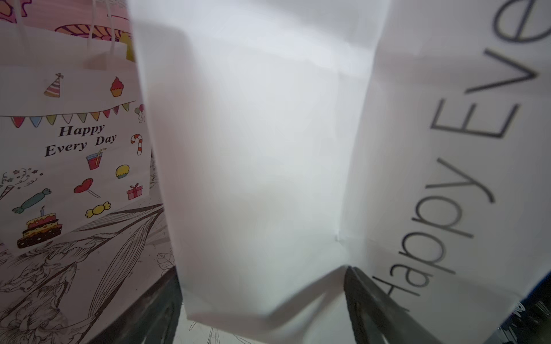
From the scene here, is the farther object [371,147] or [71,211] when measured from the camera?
[71,211]

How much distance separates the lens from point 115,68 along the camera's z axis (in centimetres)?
26.0

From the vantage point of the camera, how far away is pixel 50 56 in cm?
26.5

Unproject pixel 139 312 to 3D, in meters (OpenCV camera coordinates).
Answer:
(-0.042, 0.045, 0.064)

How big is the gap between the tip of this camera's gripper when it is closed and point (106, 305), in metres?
0.34

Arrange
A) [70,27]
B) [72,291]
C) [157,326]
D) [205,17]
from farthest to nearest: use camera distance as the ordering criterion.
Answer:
1. [70,27]
2. [72,291]
3. [157,326]
4. [205,17]

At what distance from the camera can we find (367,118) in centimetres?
7.1

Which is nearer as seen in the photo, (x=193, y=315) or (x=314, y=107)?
(x=314, y=107)

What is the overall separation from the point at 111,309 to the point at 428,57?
426mm

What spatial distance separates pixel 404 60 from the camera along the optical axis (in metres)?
0.06

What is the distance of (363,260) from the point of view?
0.10 m

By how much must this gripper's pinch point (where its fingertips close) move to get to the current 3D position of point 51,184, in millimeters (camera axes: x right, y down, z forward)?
(-304, -29, 178)

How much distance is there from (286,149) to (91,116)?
0.33 meters

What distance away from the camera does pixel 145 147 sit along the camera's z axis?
37.7 centimetres

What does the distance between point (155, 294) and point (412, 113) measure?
0.359ft

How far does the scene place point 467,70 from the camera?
58 millimetres

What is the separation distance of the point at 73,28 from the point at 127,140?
0.28 metres

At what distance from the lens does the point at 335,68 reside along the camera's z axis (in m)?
0.06

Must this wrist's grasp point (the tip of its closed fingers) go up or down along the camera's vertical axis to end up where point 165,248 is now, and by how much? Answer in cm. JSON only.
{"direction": "down", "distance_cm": 9.6}

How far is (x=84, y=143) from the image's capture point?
278mm

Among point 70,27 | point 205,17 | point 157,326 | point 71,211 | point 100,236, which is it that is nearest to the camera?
point 205,17

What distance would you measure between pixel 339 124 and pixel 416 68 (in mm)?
28

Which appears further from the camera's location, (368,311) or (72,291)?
(72,291)

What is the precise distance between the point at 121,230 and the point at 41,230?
104 millimetres

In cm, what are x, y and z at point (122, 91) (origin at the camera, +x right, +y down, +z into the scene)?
(-21.1, -10.6, 28.2)

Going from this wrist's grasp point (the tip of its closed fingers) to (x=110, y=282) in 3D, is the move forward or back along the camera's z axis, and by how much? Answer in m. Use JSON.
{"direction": "forward", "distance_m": 0.212}

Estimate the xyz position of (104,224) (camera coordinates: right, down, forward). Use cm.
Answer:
(-30.8, 10.0, 36.7)
